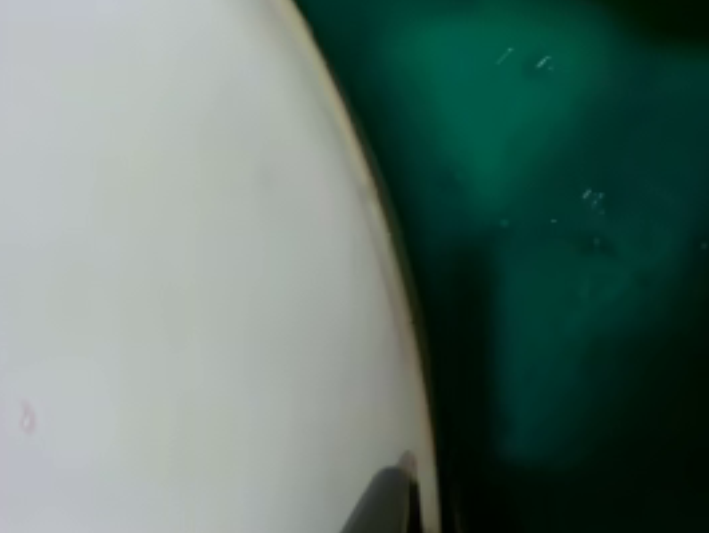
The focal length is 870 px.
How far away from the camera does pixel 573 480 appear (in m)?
0.10

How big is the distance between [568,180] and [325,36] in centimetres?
3.6

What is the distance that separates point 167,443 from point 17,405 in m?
0.03

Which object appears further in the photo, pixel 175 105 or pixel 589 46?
pixel 175 105

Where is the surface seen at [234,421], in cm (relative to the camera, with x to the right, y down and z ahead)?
(-1.5, 2.0, 11.8)

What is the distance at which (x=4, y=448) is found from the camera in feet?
0.45

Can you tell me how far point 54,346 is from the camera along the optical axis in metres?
0.13

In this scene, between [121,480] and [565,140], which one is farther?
[121,480]

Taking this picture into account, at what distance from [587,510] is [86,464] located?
71 millimetres

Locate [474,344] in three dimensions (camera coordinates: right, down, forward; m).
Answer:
(0.014, 0.009, 0.103)

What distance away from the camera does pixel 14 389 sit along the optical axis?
134mm

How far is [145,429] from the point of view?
0.12m

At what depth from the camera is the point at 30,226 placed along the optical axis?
0.425ft

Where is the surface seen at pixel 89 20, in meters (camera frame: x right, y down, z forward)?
(-0.036, -0.034, 0.121)

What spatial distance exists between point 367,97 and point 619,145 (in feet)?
0.10

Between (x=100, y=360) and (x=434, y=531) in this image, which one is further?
(x=100, y=360)

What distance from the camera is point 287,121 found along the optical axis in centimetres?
10.9

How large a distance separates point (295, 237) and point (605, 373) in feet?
0.14

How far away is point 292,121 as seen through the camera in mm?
109

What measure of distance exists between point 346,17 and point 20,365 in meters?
0.07

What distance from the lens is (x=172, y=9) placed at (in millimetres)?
115
